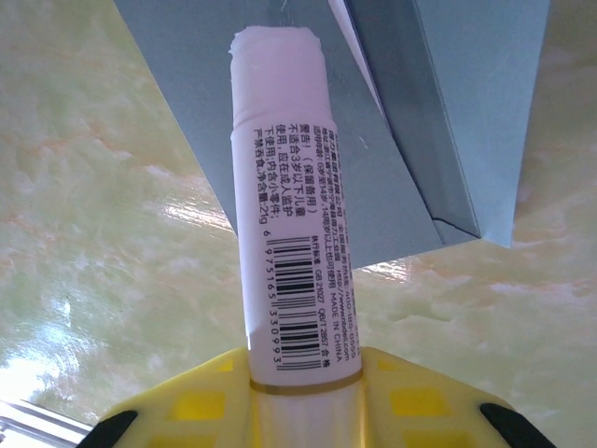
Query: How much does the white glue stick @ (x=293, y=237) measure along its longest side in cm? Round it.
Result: around 8 cm
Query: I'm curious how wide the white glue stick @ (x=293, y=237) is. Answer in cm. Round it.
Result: around 2 cm
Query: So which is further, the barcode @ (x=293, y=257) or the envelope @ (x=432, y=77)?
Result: the envelope
